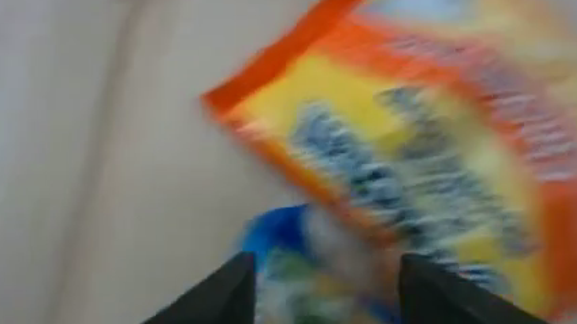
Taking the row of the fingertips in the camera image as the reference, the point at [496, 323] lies below it.
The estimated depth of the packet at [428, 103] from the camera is 5.1 in.
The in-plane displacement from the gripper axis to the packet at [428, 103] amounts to 1.2 in right and 1.4 in up.
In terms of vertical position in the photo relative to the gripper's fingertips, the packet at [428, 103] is further up.
